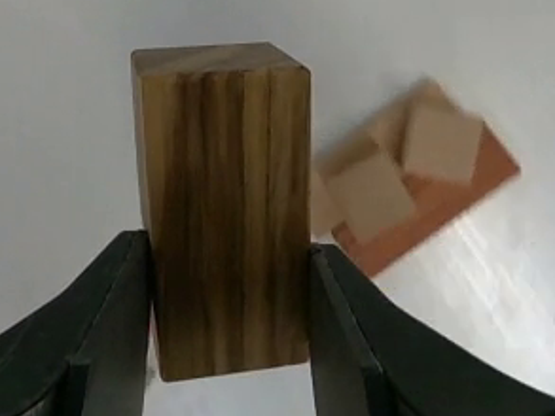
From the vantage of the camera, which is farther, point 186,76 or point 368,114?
point 368,114

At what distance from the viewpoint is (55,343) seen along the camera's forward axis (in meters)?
0.090

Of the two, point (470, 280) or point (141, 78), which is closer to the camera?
point (141, 78)

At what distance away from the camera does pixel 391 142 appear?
1.160ft

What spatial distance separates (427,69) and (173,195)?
0.258 meters

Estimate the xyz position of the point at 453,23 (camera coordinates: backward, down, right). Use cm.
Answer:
(-35.7, -8.9, 8.5)

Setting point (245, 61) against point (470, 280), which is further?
point (470, 280)

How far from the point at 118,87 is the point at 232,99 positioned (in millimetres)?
270

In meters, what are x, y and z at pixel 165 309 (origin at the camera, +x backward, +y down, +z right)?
(-0.137, 0.018, -0.020)

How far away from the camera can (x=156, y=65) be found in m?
0.130

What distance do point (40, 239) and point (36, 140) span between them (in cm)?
5.3

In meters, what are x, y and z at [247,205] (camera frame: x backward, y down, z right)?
(-0.131, -0.001, -0.005)

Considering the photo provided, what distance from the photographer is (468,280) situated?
37.2 centimetres

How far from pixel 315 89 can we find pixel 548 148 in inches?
4.51

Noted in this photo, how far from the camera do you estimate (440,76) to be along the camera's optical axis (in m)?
0.361

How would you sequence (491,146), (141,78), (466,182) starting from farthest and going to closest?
(491,146) → (466,182) → (141,78)

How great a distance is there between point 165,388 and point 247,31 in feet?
0.624

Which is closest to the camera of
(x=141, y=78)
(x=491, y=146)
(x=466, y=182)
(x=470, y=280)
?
(x=141, y=78)

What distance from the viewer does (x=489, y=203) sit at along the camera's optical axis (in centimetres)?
36.6

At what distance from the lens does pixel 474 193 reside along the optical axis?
35.3 cm

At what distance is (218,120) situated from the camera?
12.5 cm

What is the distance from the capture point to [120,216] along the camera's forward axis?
38.8 cm

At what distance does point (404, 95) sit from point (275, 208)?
24.6 centimetres
